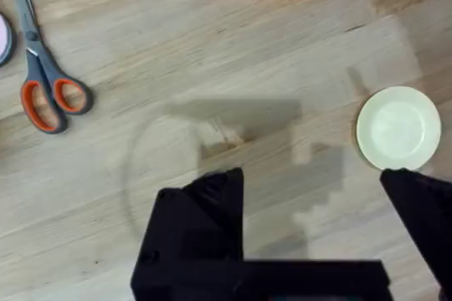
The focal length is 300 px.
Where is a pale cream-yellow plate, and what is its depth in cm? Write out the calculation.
Location: (398, 128)
Endpoints: (354, 128), (441, 128)
Span in the image = 441 - 354 = 87 px
Physical span ≈ 11.8 cm
Distance = focal length × physical span / span in the image = 300 × 11.8 / 87 = 40.7 cm
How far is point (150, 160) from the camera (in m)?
0.395
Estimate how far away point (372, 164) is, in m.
0.411
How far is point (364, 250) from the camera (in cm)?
41.8
